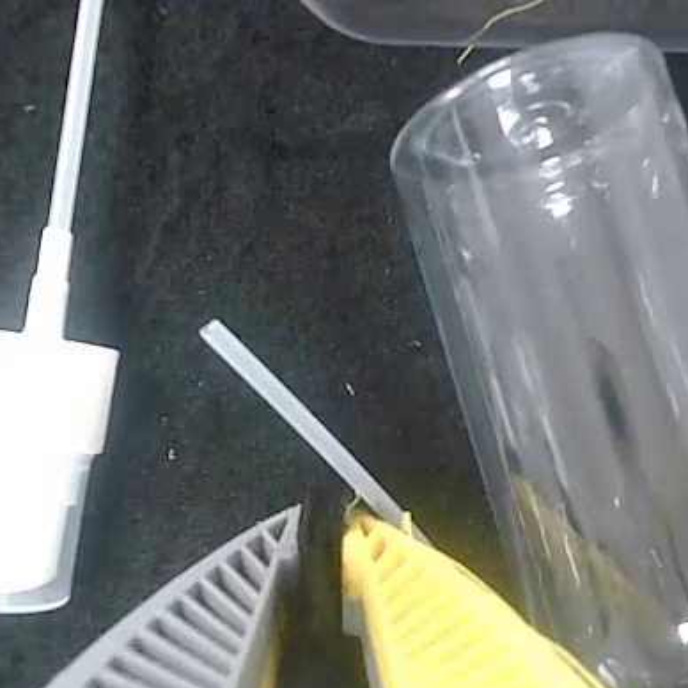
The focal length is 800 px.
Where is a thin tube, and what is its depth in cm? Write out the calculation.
Location: (298, 417)
Edge pixels: (205, 324), (403, 522)
Apparent size = √((403 - 205)² + (522 - 324)²) = 280 px
Actual size ≈ 5.0 cm
Distance from the camera = focal length × actual size / apparent size = 800 × 5.0 / 280 = 14.3 cm
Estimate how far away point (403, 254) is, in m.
0.146
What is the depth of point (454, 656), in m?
0.096
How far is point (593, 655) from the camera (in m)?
0.121
